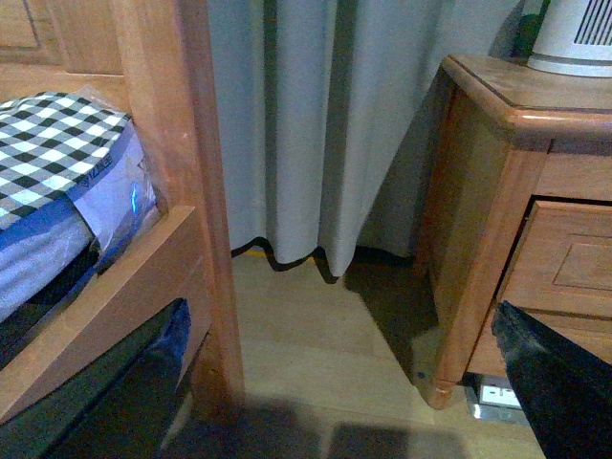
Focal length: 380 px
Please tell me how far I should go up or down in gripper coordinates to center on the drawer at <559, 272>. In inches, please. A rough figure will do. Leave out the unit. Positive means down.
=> 7
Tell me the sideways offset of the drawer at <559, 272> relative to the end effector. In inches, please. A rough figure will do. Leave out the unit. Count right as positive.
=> 11
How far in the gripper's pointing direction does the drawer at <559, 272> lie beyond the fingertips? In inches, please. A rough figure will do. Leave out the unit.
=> 11
